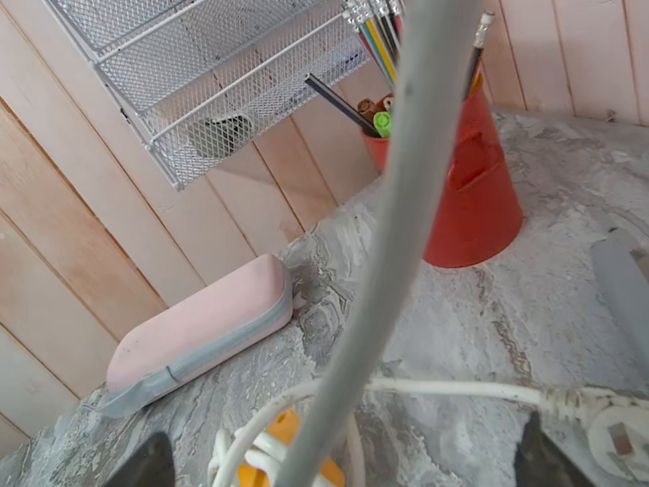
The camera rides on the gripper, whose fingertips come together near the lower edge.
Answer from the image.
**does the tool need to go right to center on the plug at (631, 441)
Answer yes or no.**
Yes

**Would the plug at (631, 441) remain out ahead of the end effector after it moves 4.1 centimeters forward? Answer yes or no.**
Yes

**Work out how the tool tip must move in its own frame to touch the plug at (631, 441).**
Right by 12.1 centimeters; down by 8.5 centimeters; forward by 6.8 centimeters

